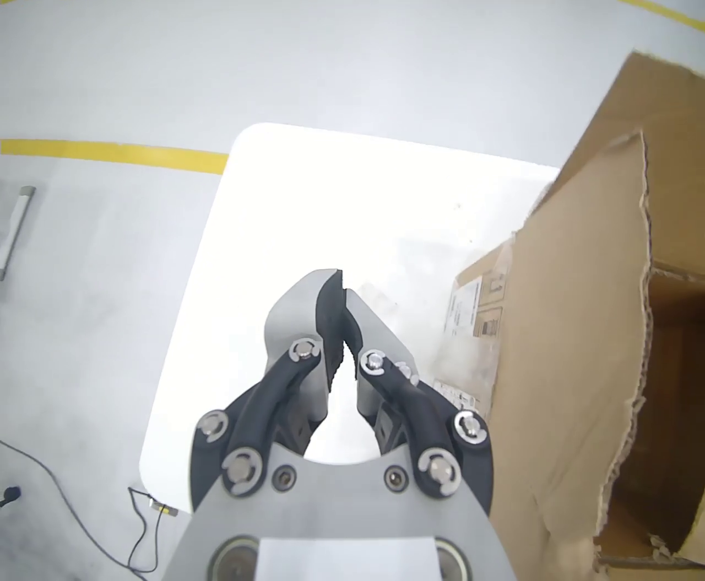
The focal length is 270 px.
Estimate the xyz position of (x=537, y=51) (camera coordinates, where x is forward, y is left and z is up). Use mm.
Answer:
(1086, -888, 1106)

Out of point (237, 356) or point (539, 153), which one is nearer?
point (237, 356)

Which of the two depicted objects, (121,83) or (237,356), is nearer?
(237,356)

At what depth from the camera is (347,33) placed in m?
1.164

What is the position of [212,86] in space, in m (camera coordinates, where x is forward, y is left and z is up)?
(1.172, 0.612, 0.968)

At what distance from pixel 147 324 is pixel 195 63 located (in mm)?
1259

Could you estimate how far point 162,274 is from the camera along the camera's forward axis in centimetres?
104.7

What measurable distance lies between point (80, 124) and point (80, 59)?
1.627 feet

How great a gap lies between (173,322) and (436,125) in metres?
1.328

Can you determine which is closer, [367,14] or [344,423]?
[344,423]

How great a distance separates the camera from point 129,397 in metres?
0.973

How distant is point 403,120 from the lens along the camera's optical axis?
3.537 feet

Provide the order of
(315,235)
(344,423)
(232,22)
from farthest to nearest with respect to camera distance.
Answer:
(232,22) → (315,235) → (344,423)

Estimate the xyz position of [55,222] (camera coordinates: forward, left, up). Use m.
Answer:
(1.114, 1.326, 0.327)

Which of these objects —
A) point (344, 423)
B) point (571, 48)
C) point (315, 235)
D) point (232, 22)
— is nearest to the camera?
point (344, 423)

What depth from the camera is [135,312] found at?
102.8 centimetres

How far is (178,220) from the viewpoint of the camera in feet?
3.540

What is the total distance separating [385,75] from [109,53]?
150.4 centimetres

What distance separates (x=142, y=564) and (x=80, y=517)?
12.63 inches

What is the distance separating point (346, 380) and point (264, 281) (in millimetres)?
180

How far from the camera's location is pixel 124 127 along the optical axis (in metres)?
1.171

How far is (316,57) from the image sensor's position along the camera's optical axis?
1.155m

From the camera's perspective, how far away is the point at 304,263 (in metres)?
0.381
